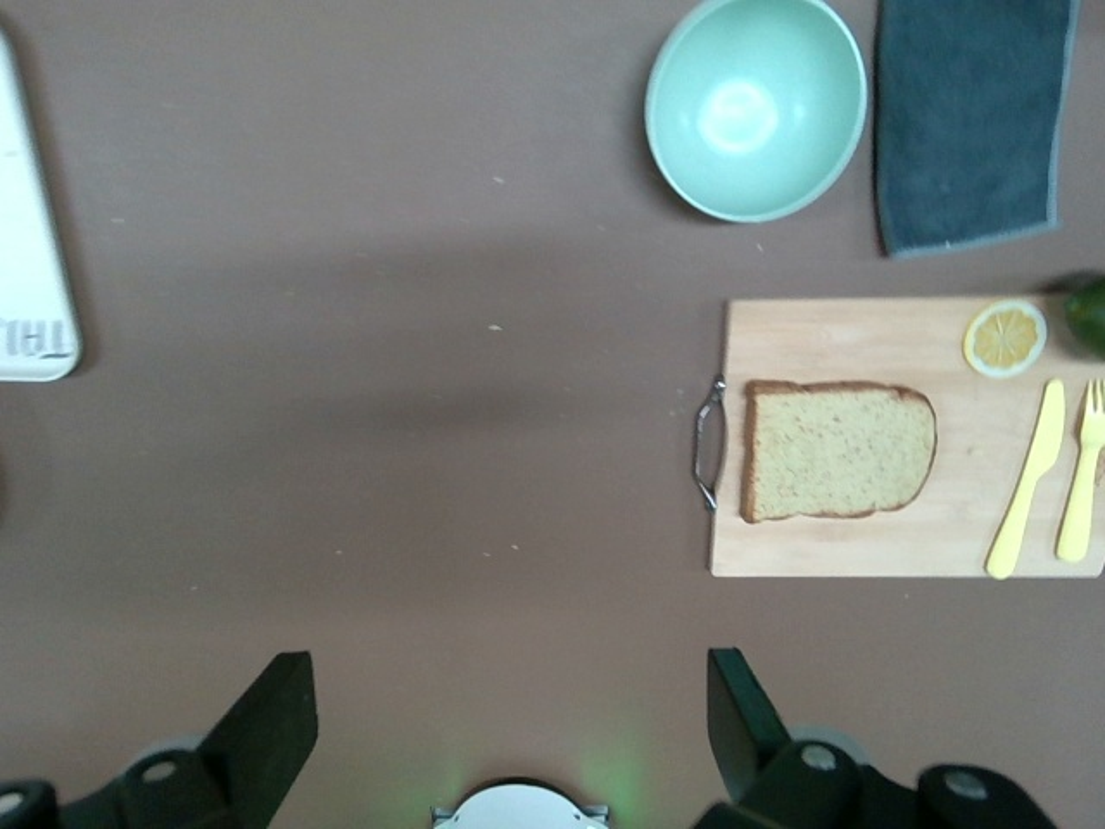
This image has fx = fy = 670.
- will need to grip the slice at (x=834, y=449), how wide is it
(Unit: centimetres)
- Approximately 14.8 centimetres.
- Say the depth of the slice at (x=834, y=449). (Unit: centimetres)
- Approximately 52.8 centimetres.
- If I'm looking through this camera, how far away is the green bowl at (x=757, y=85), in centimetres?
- Approximately 44.2 centimetres.
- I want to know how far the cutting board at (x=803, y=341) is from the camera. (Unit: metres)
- Approximately 0.502 metres.
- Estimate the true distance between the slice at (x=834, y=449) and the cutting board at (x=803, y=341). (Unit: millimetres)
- Approximately 94 millimetres.
